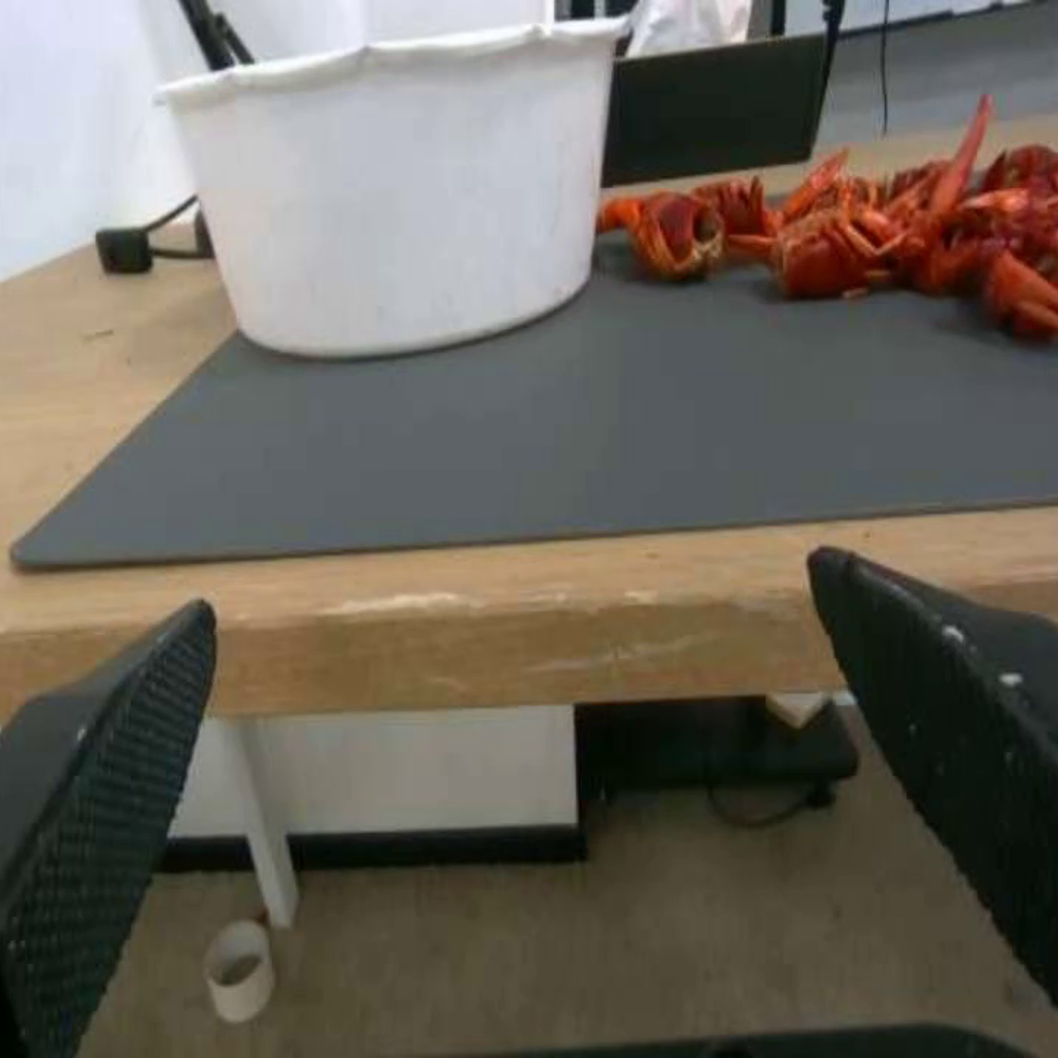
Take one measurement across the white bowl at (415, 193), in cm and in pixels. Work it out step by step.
Physical size ≈ 17.7 cm
Endpoints: (208, 223), (599, 167)
Apparent size = √((599 - 208)² + (223 - 167)²) = 395 px
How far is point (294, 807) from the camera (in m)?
1.08
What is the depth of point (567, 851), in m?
1.07
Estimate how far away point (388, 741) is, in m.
1.03
